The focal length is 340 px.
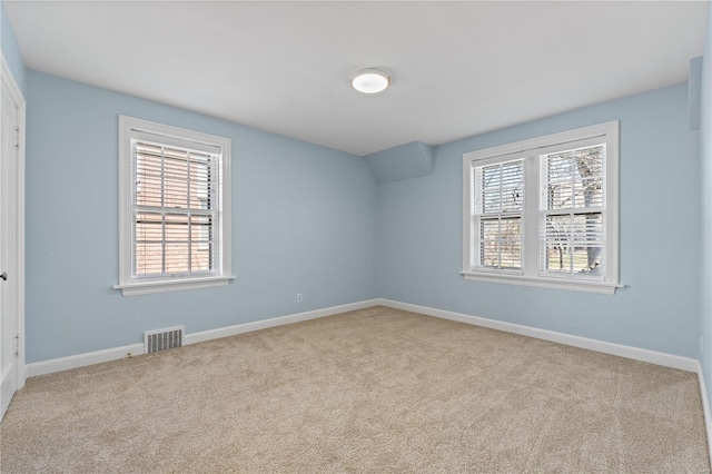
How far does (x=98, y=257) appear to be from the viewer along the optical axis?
3.10 metres

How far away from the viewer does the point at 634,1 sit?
78.0 inches

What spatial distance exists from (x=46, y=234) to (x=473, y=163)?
4.61 metres

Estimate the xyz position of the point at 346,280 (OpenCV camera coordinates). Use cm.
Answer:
(-15, 70, 533)

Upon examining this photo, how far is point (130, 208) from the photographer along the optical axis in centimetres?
328

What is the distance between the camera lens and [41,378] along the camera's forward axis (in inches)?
107

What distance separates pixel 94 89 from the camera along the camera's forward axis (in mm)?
3076

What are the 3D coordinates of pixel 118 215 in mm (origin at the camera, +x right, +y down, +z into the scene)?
(-2266, -207, 3207)

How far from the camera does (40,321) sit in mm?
2814

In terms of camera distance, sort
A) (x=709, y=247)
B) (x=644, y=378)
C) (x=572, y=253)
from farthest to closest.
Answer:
(x=572, y=253) > (x=644, y=378) > (x=709, y=247)

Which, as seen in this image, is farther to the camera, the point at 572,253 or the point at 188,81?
the point at 572,253

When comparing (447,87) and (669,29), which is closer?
(669,29)

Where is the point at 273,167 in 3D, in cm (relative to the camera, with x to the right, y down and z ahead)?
(-109, -91, 441)

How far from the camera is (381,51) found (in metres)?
2.51

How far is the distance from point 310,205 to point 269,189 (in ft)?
2.26

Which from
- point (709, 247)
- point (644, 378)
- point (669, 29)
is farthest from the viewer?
point (644, 378)

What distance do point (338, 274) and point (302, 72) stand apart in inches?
122

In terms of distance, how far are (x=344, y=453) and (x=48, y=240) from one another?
298cm

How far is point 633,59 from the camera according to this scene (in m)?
2.60

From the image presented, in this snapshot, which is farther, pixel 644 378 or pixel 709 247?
pixel 644 378

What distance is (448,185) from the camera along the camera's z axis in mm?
4781

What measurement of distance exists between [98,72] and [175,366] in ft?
8.54

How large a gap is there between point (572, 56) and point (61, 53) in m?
3.87
